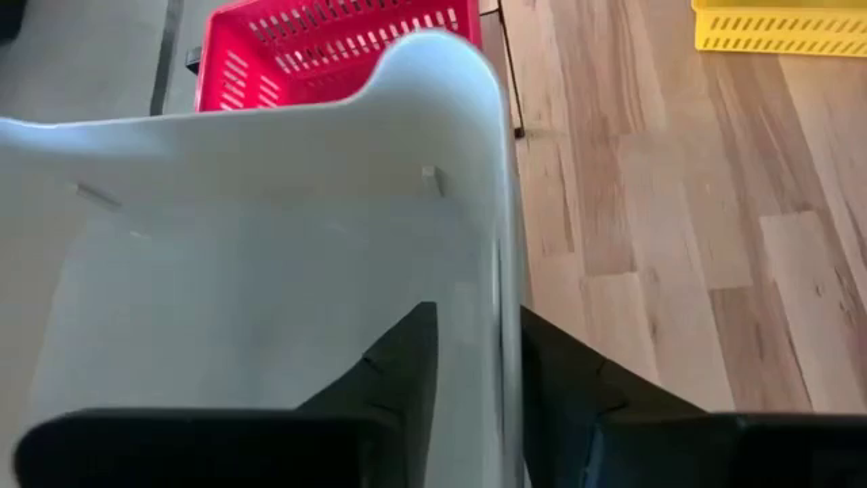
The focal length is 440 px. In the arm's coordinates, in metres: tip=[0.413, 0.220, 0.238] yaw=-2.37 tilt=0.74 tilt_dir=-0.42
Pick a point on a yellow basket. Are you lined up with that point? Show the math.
Yellow basket: pixel (817, 27)
Spot straight below the gripper: (556, 372)
Error right in the picture ≈ 0.207 m
Error up in the picture ≈ 0.234 m
Picture right, in the arm's axes = (cos(yaw), sin(yaw)) = (cos(-2.37), sin(-2.37)) = (-0.717, -0.697)
Picture up, in the arm's axes = (-sin(yaw), cos(yaw)) = (0.697, -0.717)
Move = error right * picture right + error up * picture up = 0.207 * (-0.717, -0.697) + 0.234 * (0.697, -0.717) = (0.015, -0.312) m
New position = tip + move = (0.413, 0.220) + (0.015, -0.312) = (0.428, -0.092) m
Length of the move = sqrt(0.015^2 + (-0.312)^2) = 0.312 m
Lined up (within 0.02 m)? 0.312 >= 0.02, so no
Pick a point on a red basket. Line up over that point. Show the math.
Red basket: pixel (293, 49)
Spot straight below the gripper: (556, 372)
Error right in the picture ≈ -0.129 m
Error up in the picture ≈ 0.188 m
Picture right, in the arm's axes = (cos(yaw), sin(yaw)) = (cos(-2.37), sin(-2.37)) = (-0.717, -0.697)
Picture up, in the arm's axes = (-sin(yaw), cos(yaw)) = (0.697, -0.717)
Move = error right * picture right + error up * picture up = -0.129 * (-0.717, -0.697) + 0.188 * (0.697, -0.717) = (0.224, -0.045) m
New position = tip + move = (0.413, 0.220) + (0.224, -0.045) = (0.637, 0.175) m
Length of the move = sqrt(0.224^2 + (-0.045)^2) = 0.228 m
Lined up to begin with (within 0.02 m)? 0.228 >= 0.02, so no
